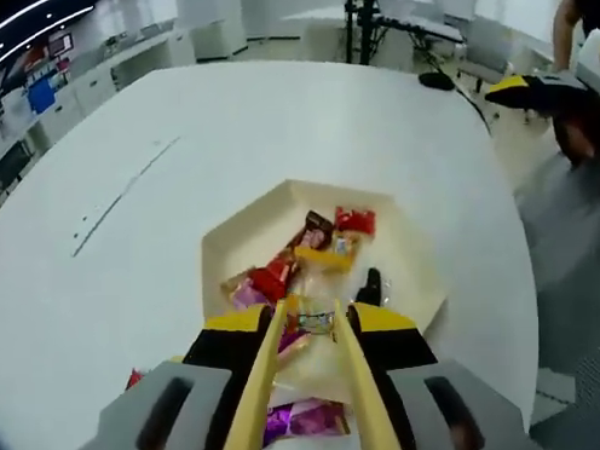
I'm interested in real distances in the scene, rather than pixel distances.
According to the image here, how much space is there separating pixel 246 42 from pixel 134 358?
5.023m

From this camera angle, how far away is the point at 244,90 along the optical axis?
53.3 cm

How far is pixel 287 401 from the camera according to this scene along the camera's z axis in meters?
0.167

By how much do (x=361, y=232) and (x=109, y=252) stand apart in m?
0.312

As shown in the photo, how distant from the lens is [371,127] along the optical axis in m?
0.391

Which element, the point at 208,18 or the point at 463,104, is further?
the point at 208,18

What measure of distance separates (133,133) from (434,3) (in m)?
4.707

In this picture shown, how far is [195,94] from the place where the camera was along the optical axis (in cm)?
55.2

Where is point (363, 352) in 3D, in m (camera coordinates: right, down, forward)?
(0.020, 0.041, 0.072)

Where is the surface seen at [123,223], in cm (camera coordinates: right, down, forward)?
(-24.5, 0.4, 29.6)

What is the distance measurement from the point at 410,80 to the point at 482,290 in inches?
21.86

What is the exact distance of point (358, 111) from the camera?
429 mm

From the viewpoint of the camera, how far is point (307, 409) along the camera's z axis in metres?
0.152

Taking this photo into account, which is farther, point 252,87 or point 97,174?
point 252,87

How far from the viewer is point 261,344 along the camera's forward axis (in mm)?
80

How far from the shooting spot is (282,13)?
338.2cm

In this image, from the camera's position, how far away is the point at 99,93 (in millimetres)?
1479

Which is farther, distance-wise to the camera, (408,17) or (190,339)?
(408,17)

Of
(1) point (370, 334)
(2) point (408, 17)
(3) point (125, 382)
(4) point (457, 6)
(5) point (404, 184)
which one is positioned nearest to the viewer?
(1) point (370, 334)

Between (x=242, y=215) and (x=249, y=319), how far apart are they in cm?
17.0

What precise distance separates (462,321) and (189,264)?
279mm

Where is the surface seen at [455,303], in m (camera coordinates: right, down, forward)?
(0.147, 0.079, 0.205)

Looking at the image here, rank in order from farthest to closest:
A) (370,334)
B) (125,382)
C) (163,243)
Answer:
(163,243) > (125,382) > (370,334)
